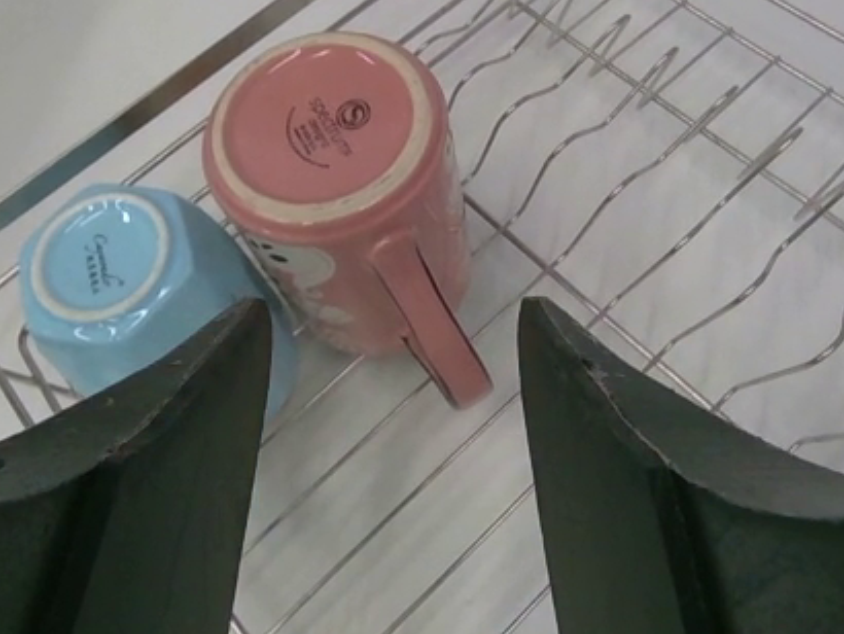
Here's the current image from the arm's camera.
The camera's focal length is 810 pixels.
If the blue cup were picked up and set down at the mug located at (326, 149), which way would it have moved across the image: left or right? Right
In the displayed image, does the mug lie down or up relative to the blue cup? Up
